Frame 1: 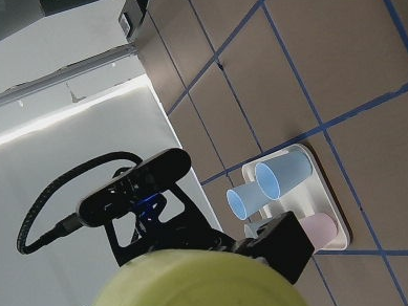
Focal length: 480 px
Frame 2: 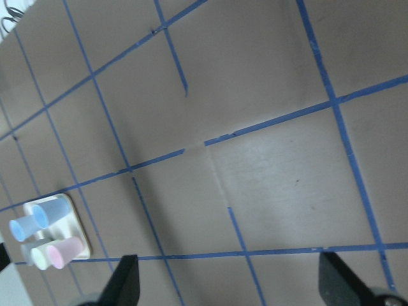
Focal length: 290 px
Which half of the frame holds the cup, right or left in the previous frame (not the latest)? right
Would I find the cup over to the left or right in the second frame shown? left
